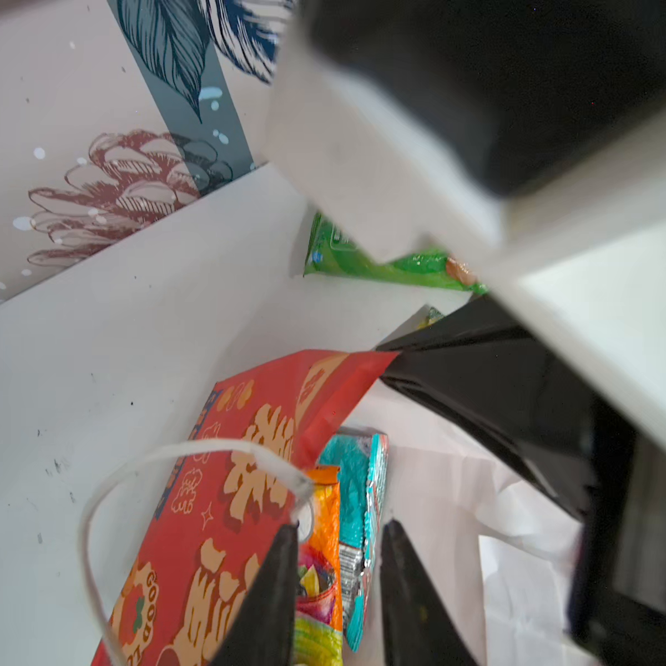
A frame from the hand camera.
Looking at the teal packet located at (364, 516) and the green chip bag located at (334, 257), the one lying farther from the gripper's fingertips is the green chip bag.
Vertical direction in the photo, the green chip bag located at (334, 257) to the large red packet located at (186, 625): down.
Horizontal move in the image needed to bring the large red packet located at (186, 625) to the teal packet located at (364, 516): right.
